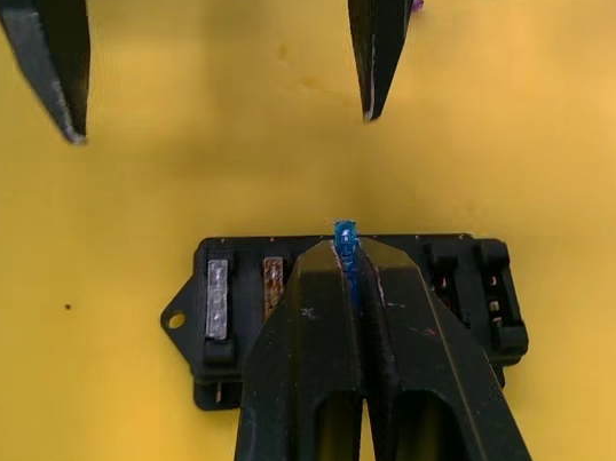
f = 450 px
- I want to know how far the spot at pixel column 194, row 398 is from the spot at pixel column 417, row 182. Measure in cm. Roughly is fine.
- 10 centimeters.
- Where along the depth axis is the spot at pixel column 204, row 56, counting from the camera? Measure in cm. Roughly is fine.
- 17 centimeters.
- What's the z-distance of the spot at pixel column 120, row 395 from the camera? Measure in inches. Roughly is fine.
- 5 inches.
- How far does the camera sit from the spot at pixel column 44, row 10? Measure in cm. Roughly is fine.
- 9 centimeters.
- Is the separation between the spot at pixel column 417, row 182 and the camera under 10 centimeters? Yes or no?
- No.
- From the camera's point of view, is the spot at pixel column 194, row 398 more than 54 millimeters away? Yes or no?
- Yes.
